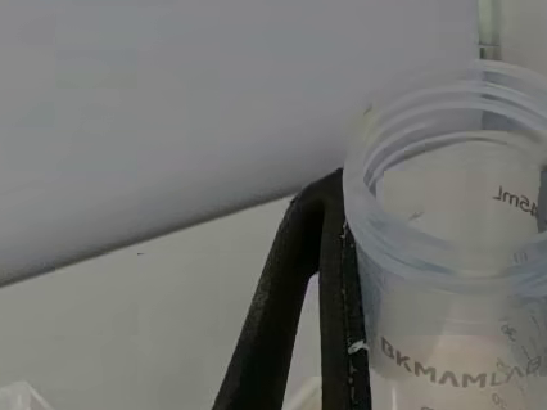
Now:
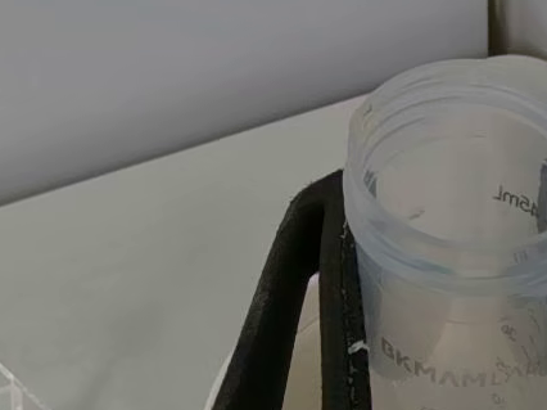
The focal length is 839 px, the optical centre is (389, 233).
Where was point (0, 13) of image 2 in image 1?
[56, 110]
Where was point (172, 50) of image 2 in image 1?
[204, 132]
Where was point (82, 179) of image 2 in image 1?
[124, 243]
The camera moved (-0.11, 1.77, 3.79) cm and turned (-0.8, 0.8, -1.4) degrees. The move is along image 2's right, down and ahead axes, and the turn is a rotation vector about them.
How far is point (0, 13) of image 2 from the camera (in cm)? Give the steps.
Same point in image 1: (56, 110)
Lens distortion: small
Corrected for the turn = (56, 110) rotated by (0.8, -0.8, 1.4) degrees = (45, 89)
Shift in y = 89 - 13 = 76 px
Pixels from centre = 89 - 233 = -144 px
Depth = (focal length × move down - pixels from centre × move ahead) / shift = (839 × 1.77 - (-144) × 3.79) / 76 = (1485.03 - (-545.76)) / 76 = 2030.79 / 76 = 26.7 cm
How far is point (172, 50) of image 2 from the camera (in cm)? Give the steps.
Same point in image 1: (204, 132)
Lens distortion: small
Corrected for the turn = (204, 132) rotated by (0.8, -0.8, 1.4) degrees = (194, 115)
Shift in y = 115 - 50 = 65 px
Pixels from centre = 115 - 233 = -118 px
Depth = (focal length × move down - pixels from centre × move ahead) / shift = (839 × 1.77 - (-118) × 3.79) / 65 = (1485.03 - (-447.22)) / 65 = 1932.25 / 65 = 29.7 cm
